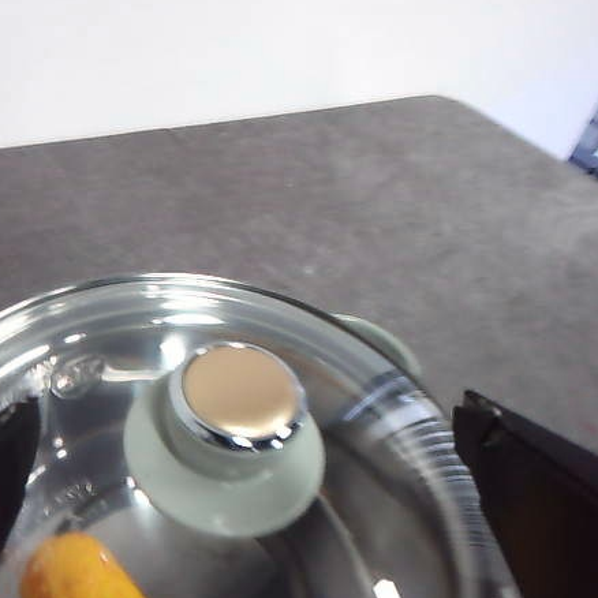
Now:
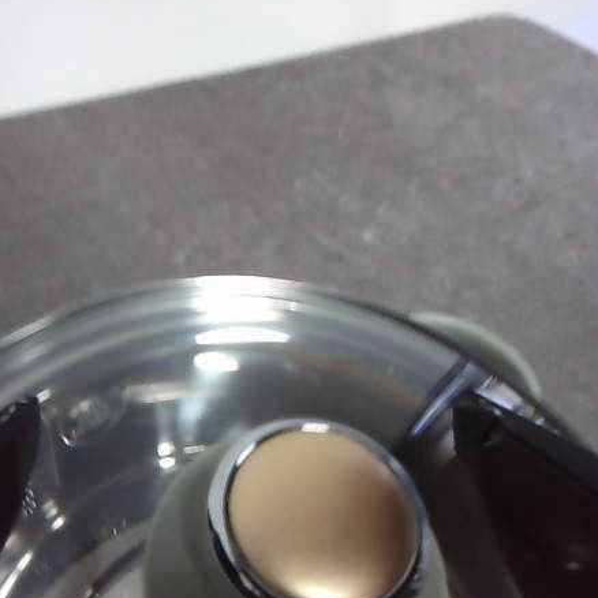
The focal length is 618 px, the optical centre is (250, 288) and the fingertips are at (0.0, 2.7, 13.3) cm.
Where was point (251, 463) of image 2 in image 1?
[198, 362]
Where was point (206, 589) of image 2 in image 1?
[173, 454]
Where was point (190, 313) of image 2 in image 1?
[159, 299]
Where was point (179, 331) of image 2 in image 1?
[150, 312]
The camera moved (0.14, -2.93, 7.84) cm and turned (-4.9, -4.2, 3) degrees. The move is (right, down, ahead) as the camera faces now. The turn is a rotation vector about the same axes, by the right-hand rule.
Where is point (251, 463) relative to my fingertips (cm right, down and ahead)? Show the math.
Same point in image 1: (198, 362)
Lens distortion: small
Corrected for the turn = (198, 362) rotated by (4.9, 4.2, -3) degrees = (246, 310)
Parallax in y = 310 - 463 = -153 px
Pixels from centre = 310 - 288 = 22 px
Depth = (focal length * move down - pixels from centre * move ahead) / parallax = (618 * (-2.93) - 22 * 7.84) / (-153) = (-1810.74 - 172.48) / (-153) = -1983.22 / (-153) = 13.0 cm
Right of the camera = (x - centre x) * depth / focal length = (251 - 250) * 13.0 / 618 = 0.0 cm
Down from the camera = (y - centre y) * depth / focal length = (463 - 288) * 13.0 / 618 = 3.7 cm
Offset = (right, down, depth) - fingertips = (0.0, 3.7, 13.0) - (0.0, 2.7, 13.3) = (0.0, 1.0, -0.3) cm
Between the fingers? yes
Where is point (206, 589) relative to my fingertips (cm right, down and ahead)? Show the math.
Same point in image 1: (173, 454)
Lens distortion: small
Corrected for the turn = (173, 454) rotated by (4.9, 4.2, -3) degrees = (227, 400)
Parallax in y = 400 - 589 = -189 px
Pixels from centre = 400 - 288 = 112 px
Depth = (focal length * move down - pixels from centre * move ahead) / parallax = (618 * (-2.93) - 112 * 7.84) / (-189) = (-1810.74 - 878.08) / (-189) = -2688.82 / (-189) = 14.2 cm
Right of the camera = (x - centre x) * depth / focal length = (206 - 250) * 14.2 / 618 = -1.0 cm
Down from the camera = (y - centre y) * depth / focal length = (589 - 288) * 14.2 / 618 = 6.9 cm
Offset = (right, down, depth) - fingertips = (-1.0, 6.9, 14.2) - (0.0, 2.7, 13.3) = (-1.0, 4.2, 0.9) cm
Between the fingers? no
